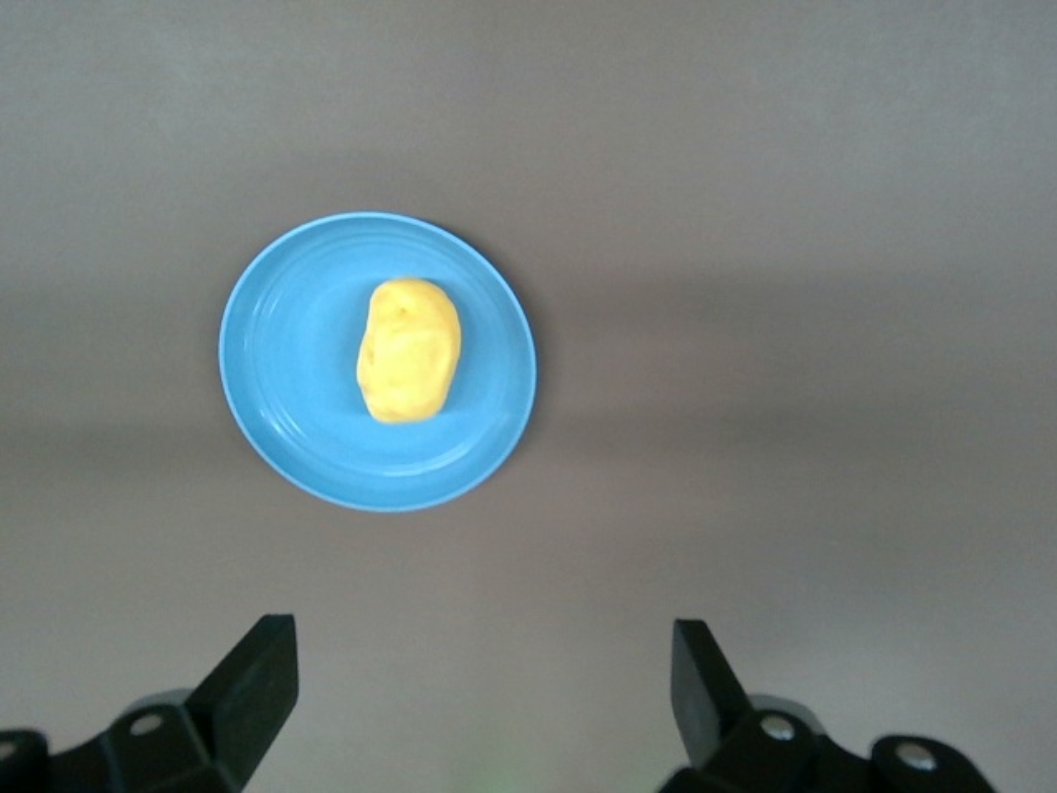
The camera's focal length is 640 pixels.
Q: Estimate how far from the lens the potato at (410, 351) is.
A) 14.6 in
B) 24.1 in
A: A
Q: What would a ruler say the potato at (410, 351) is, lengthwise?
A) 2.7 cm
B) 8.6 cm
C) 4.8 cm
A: B
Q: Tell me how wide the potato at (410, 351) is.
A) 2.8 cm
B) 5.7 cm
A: B
